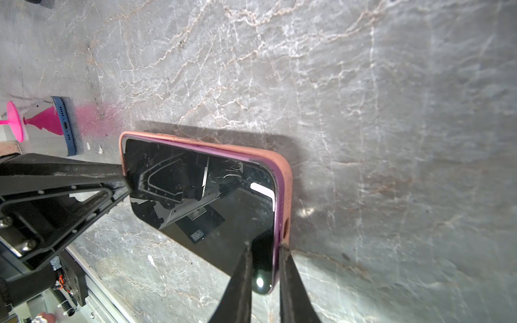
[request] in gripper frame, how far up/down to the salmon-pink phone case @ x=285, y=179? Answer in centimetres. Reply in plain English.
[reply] The up/down offset of the salmon-pink phone case @ x=285, y=179 from the tool axis, in the tool frame, is 3.7 cm up.
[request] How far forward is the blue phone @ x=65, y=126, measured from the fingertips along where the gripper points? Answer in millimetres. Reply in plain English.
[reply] The along-axis distance from the fingertips to the blue phone @ x=65, y=126 works out to 157 mm.
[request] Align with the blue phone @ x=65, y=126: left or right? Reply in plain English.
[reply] Relative to the end effector, the blue phone @ x=65, y=126 falls on the left.
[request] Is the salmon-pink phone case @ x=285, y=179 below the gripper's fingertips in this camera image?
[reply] No.
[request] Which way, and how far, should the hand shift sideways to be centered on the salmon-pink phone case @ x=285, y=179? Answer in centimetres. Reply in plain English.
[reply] The left-right offset of the salmon-pink phone case @ x=285, y=179 with respect to the end effector is 1.1 cm to the right.
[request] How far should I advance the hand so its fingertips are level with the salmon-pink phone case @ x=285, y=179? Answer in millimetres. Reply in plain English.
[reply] Along the gripper's pointing direction, the salmon-pink phone case @ x=285, y=179 lies ahead of the fingertips by 14 mm.
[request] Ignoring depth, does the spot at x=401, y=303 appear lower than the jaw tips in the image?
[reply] Yes.
